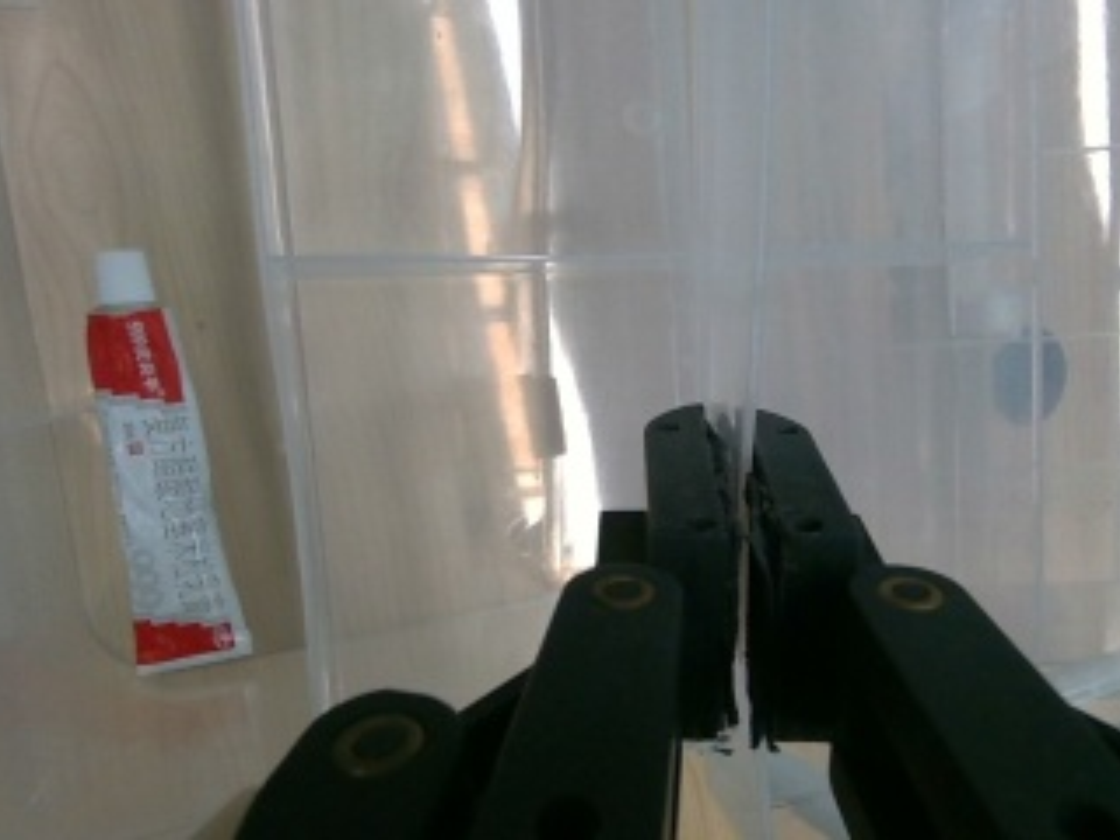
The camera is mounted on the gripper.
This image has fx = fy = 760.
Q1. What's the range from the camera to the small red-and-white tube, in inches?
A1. About 9.0 in

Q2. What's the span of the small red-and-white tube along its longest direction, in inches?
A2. About 5.2 in

